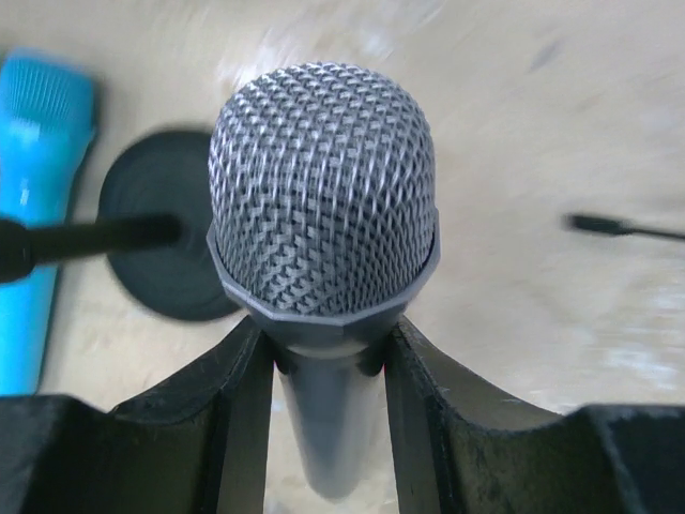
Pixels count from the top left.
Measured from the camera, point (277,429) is 0.271 m away.
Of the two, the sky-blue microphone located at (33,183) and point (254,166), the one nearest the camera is point (254,166).
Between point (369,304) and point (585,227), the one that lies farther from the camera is point (585,227).
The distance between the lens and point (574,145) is 0.202 m.
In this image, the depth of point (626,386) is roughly 0.213 m.
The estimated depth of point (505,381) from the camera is 0.229 m.
